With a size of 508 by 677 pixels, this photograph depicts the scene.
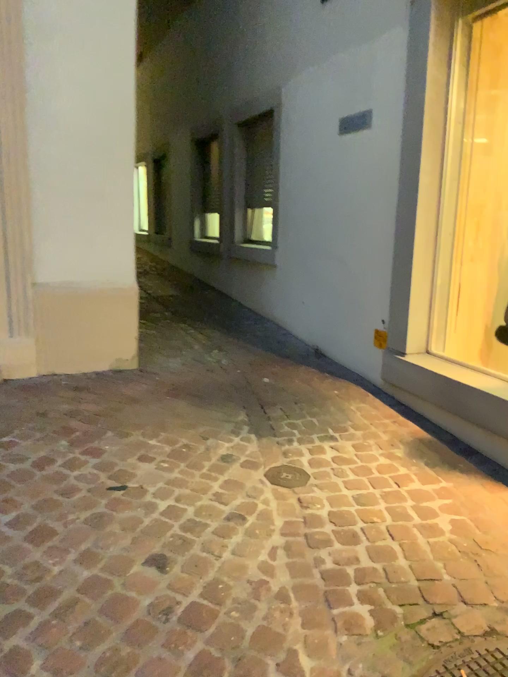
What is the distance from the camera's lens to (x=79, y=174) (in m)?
3.23

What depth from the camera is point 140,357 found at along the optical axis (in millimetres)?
3875

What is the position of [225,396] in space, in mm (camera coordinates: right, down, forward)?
(-164, 384, 3270)

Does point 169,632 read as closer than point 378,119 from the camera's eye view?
Yes

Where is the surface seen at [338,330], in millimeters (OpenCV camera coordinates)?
(609, -3, 3971)

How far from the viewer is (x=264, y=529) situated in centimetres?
204

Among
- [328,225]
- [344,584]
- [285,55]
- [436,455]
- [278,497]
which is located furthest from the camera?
[285,55]

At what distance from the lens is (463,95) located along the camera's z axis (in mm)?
3088

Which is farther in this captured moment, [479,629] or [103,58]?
[103,58]

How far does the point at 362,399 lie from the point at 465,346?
720mm

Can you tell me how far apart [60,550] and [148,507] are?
371 mm

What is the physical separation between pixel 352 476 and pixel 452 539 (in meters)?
0.53

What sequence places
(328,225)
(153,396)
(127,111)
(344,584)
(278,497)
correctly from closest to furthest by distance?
(344,584) < (278,497) < (153,396) < (127,111) < (328,225)

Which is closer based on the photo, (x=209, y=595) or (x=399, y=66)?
(x=209, y=595)

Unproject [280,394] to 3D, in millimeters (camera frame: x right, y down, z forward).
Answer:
(166, 380, 3367)

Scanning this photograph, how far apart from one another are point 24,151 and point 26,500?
1949 millimetres

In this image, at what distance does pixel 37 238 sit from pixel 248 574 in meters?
2.26

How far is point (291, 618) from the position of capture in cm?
162

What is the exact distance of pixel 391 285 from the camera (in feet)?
10.8

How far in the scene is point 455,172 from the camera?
3160mm

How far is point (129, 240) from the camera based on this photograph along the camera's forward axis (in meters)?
3.45

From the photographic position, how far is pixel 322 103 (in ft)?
13.1

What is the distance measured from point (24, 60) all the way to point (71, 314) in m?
1.40
